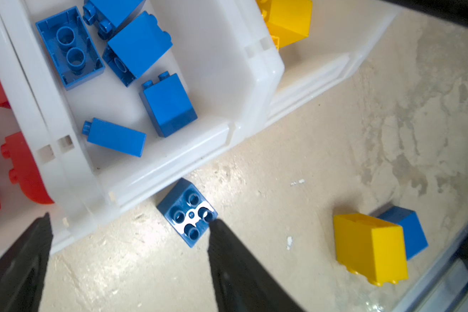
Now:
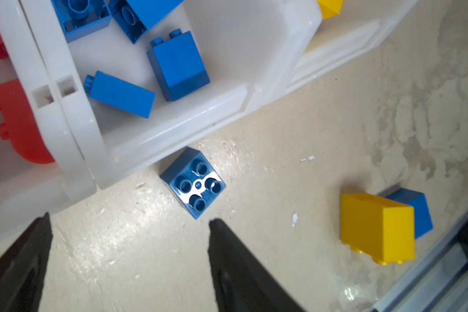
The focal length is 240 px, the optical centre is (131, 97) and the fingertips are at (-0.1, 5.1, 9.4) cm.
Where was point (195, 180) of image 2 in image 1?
[188, 210]
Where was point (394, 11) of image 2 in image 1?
[362, 45]
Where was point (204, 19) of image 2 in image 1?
[190, 62]
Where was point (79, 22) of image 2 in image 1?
[77, 72]
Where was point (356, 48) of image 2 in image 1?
[331, 79]
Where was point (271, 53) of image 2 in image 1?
[244, 96]
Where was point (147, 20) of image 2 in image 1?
[135, 71]
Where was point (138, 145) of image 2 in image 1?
[132, 183]
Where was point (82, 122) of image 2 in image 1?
[79, 173]
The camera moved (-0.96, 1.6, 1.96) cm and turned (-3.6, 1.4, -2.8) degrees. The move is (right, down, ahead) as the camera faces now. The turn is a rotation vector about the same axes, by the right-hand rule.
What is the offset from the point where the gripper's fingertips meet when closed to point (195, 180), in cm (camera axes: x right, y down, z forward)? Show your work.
Match in image 1: (188, 210)
Lens distortion: small
With the camera's turn undone = (188, 210) rotated by (3.6, -1.4, 2.8) degrees = (175, 194)
Parallax in x = 175 - 195 = -20 px
Pixels from centre = 175 - 131 = 44 px
Depth = (focal length * move right - pixels from centre * move ahead) / parallax = (240 * (-0.96) - 44 * 1.96) / (-20) = (-230.4 - 86.24) / (-20) = -316.64 / (-20) = 15.8 cm
Right of the camera ~ 4.3 cm
Down from the camera ~ 5.1 cm
From the fingertips = (right, down, depth) - fingertips = (4.3, 5.1, 15.8) - (-0.1, 5.1, 9.4) = (4.4, 0.0, 6.4) cm
Between the fingers? no
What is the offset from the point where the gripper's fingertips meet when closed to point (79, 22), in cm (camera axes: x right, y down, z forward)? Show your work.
Match in image 1: (77, 72)
Lens distortion: small, but non-square pixels can throw off triangulation
Depth ~ 16.0 cm
Right of the camera ~ -3.5 cm
Down from the camera ~ -4.6 cm
From the fingertips = (right, down, depth) - fingertips = (-3.5, -4.6, 16.0) - (-0.1, 5.1, 9.4) = (-3.4, -9.7, 6.6) cm
Between the fingers? no
